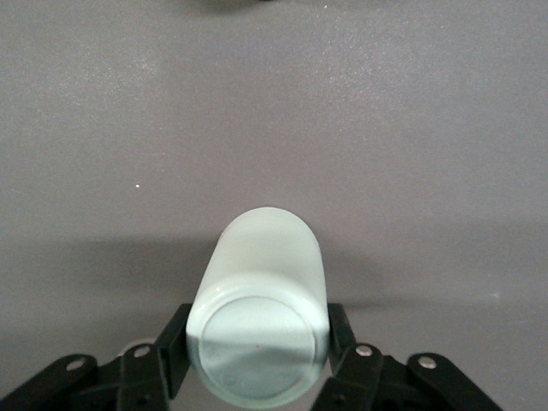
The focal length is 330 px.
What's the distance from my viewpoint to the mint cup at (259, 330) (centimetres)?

13 centimetres

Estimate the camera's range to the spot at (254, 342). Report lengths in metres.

0.13 metres

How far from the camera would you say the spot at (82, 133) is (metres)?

0.19 metres

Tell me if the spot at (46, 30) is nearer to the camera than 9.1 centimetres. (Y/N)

N

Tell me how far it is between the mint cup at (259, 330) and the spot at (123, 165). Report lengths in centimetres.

13 centimetres

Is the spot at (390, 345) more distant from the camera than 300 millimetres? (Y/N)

N

